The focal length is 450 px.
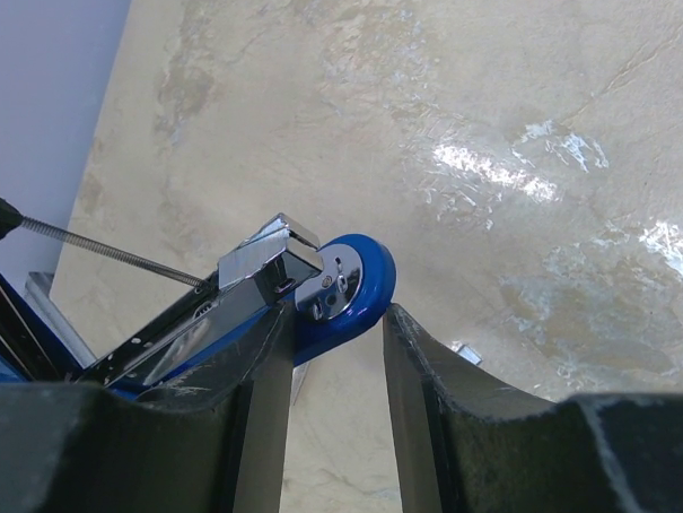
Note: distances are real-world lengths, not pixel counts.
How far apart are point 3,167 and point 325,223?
415 mm

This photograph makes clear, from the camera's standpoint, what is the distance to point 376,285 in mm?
133

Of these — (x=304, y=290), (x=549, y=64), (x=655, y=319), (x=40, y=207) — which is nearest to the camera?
(x=304, y=290)

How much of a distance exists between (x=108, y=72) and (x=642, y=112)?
1.767ft

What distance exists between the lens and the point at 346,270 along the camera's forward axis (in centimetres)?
14.2

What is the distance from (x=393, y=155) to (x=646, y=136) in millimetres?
135

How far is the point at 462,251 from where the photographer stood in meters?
0.253

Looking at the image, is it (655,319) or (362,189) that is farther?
(362,189)

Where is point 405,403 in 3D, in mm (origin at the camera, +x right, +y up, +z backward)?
(14, -31, -94)

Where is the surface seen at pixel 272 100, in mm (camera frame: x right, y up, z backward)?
(-54, 122, -346)

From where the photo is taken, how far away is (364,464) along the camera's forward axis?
28.2 cm

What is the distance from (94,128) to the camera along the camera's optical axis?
53.0cm

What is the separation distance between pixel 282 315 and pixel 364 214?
174 millimetres

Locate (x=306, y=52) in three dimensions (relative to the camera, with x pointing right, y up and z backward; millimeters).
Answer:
(-26, 151, -329)

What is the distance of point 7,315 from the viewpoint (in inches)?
5.02

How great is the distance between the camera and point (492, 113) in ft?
0.812

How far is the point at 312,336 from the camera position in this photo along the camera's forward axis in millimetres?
137

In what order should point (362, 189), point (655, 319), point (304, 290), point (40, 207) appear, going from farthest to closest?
point (40, 207), point (362, 189), point (655, 319), point (304, 290)

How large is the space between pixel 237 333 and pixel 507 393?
0.322ft

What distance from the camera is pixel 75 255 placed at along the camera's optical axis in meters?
0.516

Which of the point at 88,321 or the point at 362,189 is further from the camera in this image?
the point at 88,321

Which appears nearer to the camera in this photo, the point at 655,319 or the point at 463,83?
the point at 655,319

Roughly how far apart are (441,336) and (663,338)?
0.106 meters
